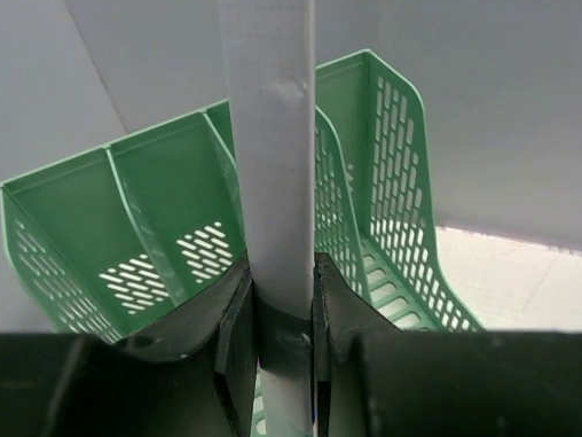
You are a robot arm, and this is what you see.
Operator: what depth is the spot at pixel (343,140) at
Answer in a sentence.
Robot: I'd say 0.472 m.
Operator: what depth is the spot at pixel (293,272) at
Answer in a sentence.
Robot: I'd say 0.106 m.
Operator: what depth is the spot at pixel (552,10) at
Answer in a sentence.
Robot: I'd say 0.374 m.
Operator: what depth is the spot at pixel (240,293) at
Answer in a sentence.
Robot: I'd say 0.104 m.
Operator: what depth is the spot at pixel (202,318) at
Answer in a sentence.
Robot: I'd say 0.089 m.
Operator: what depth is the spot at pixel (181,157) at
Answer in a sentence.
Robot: I'd say 0.393 m.
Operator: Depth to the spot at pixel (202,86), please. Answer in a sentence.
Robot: It's about 0.574 m away.
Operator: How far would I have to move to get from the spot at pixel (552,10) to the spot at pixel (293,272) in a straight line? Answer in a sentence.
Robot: The distance is about 0.399 m.
